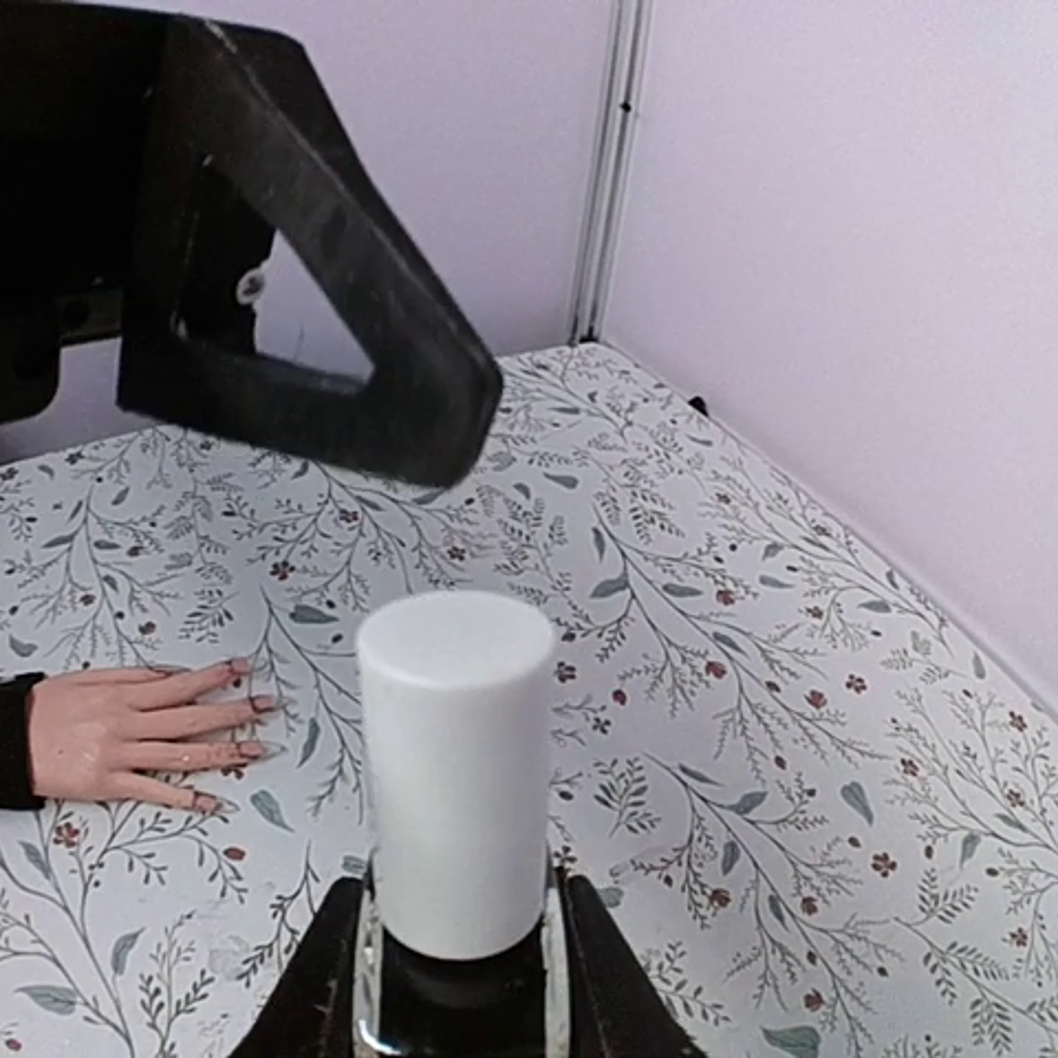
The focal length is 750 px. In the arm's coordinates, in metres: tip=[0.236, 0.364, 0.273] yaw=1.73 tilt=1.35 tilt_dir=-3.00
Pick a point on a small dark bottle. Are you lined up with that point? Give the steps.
Small dark bottle: pixel (450, 1023)
Going straight down, the gripper lands at: (461, 908)
Offset right in the image ~ -0.003 m
Offset up in the image ~ -0.022 m
Image right, in the arm's axes = (cos(yaw), sin(yaw)) = (cos(1.73), sin(1.73)) = (-0.159, 0.987)
Image up, in the arm's axes = (-sin(yaw), cos(yaw)) = (-0.987, -0.159)
Move = offset right * image right + offset up * image up = -0.003 * (-0.159, 0.987) + (-0.022) * (-0.987, -0.159) = (0.022, 0.001) m
New position = tip + move = (0.236, 0.364) + (0.022, 0.001) = (0.258, 0.365) m
Distance to move = sqrt(0.022**2 + 0.001**2) = 0.022 m
Lined up (within 0.02 m)? 0.022 >= 0.02, so no
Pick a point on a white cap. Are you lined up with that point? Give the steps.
White cap: pixel (455, 763)
Going straight down, the gripper lands at: (461, 908)
Offset right in the image ~ -0.004 m
Offset up in the image ~ -0.011 m (measured in the arm's xy plane; from this camera angle, the point appears above the landing spot)
Image right, in the arm's axes = (cos(yaw), sin(yaw)) = (cos(1.73), sin(1.73)) = (-0.159, 0.987)
Image up, in the arm's axes = (-sin(yaw), cos(yaw)) = (-0.987, -0.159)
Move = offset right * image right + offset up * image up = -0.004 * (-0.159, 0.987) + (-0.011) * (-0.987, -0.159) = (0.011, -0.002) m
New position = tip + move = (0.236, 0.364) + (0.011, -0.002) = (0.247, 0.362) m
Distance to move = sqrt(0.011**2 + (-0.002)**2) = 0.011 m
Lined up (within 0.02 m)? 0.011 < 0.02, so yes
